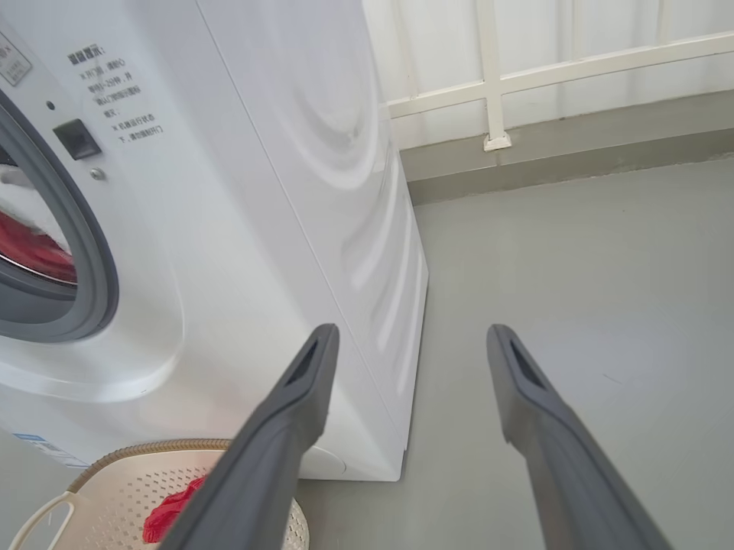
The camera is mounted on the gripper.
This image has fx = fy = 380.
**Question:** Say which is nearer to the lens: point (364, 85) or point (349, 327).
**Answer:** point (349, 327)

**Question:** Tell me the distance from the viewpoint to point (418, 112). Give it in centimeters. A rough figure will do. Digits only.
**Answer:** 114

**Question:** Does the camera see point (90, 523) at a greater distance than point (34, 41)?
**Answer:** yes

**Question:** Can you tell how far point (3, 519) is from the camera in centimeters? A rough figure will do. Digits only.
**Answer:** 65

